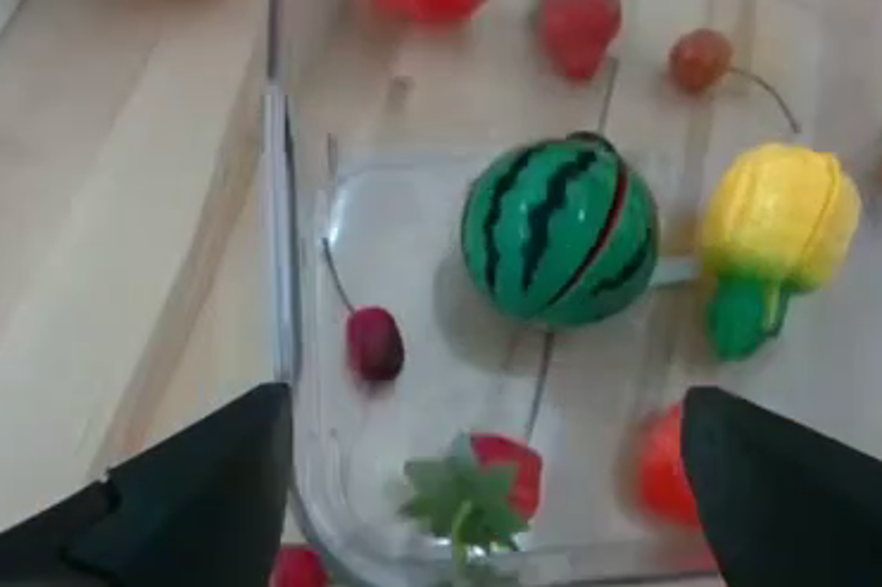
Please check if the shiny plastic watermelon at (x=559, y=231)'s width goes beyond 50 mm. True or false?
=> true
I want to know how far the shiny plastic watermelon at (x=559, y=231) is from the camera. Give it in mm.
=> The range from the camera to the shiny plastic watermelon at (x=559, y=231) is 224 mm.
